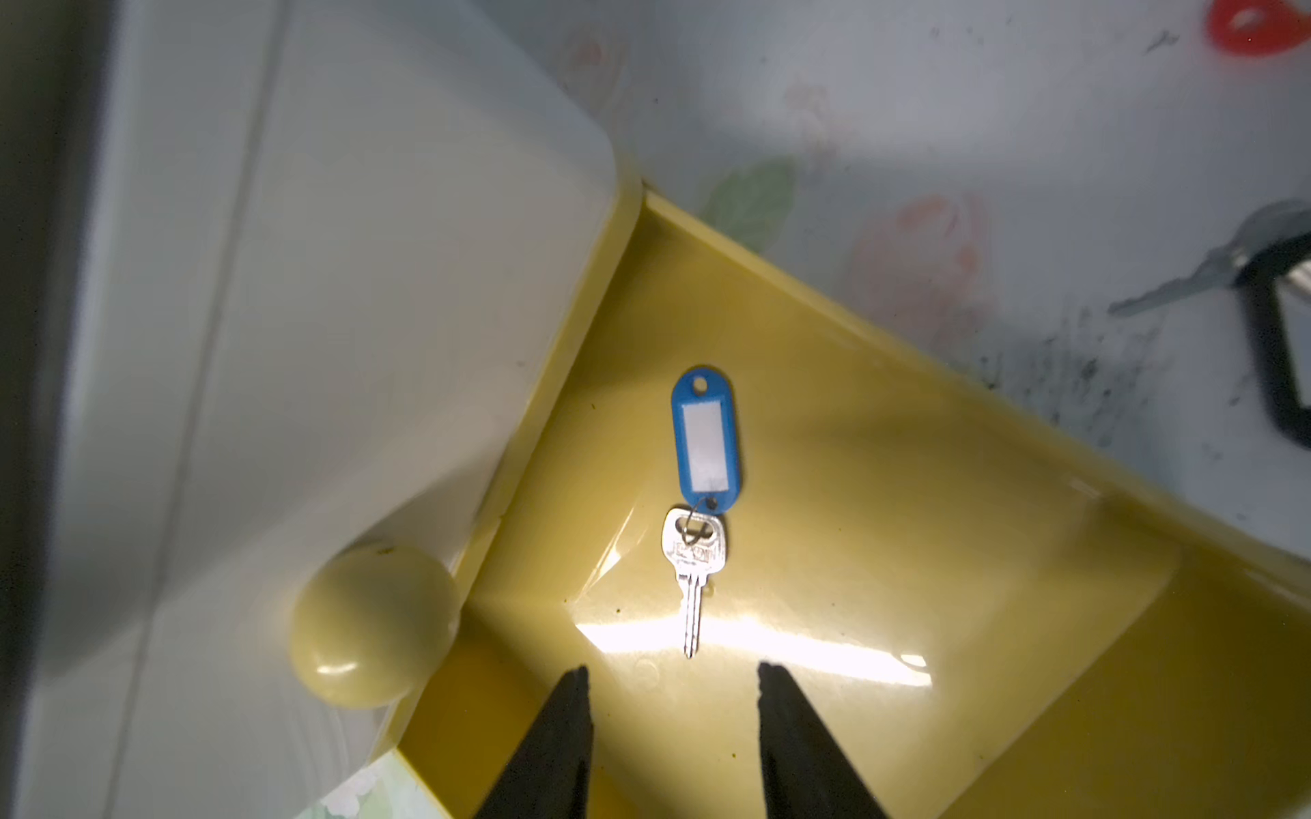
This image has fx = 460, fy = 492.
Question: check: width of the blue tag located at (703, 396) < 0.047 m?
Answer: Yep

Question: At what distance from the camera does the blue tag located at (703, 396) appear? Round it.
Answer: 17 cm

